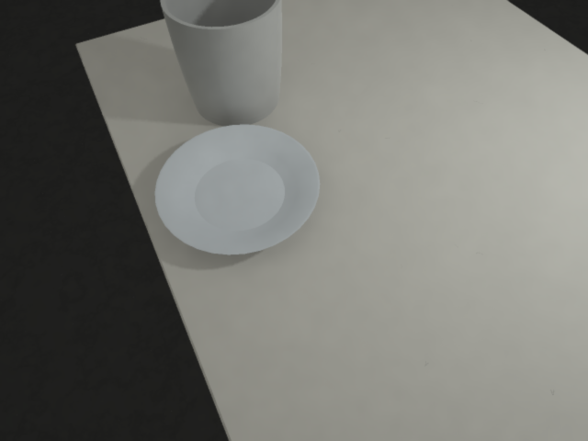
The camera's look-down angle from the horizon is 57°.
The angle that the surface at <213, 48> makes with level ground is 89°.
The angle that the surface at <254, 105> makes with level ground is 85°.
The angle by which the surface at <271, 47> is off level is 88°.
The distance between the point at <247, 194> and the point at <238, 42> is 7in.
